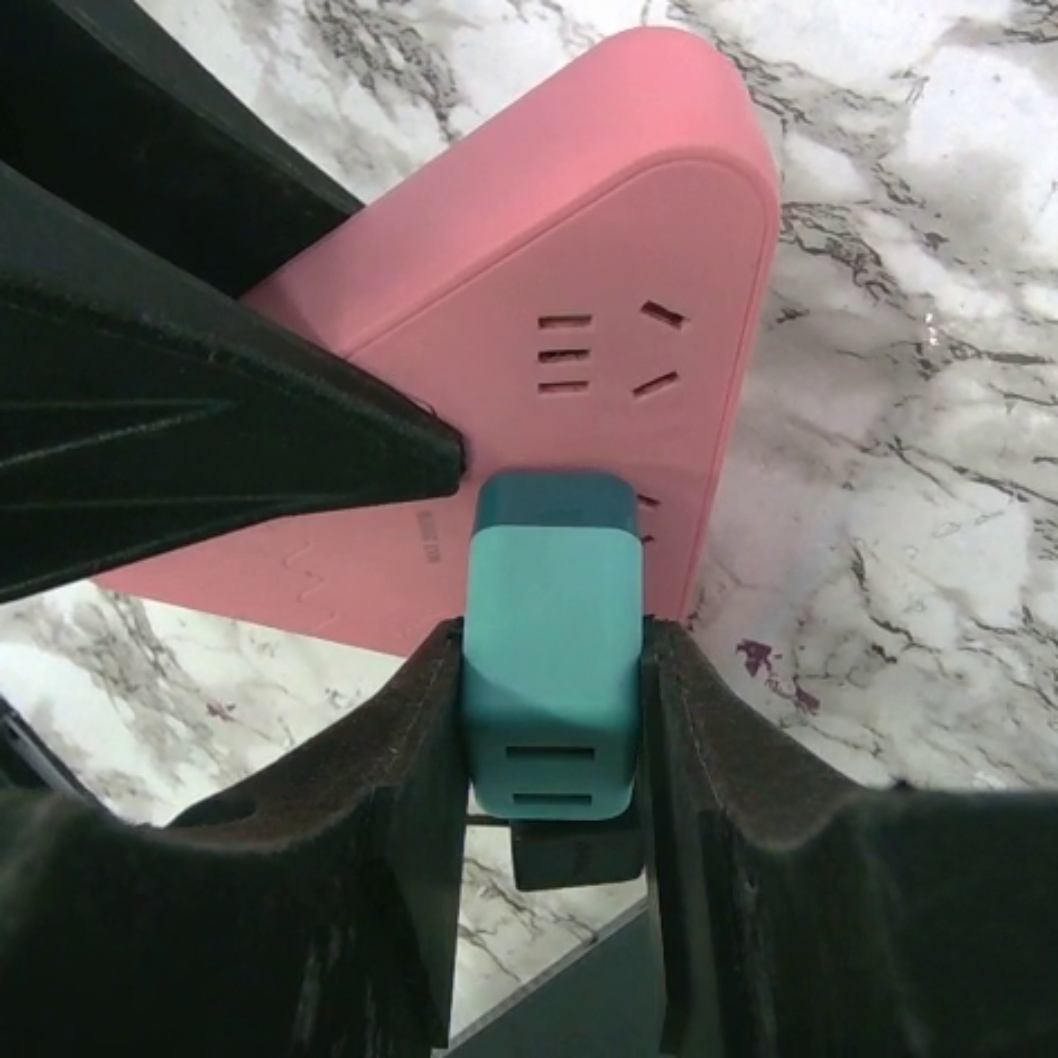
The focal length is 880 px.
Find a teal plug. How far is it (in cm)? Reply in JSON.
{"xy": [552, 633], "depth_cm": 12.4}
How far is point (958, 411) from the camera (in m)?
0.200
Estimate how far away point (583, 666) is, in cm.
12.1
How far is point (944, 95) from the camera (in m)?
0.197
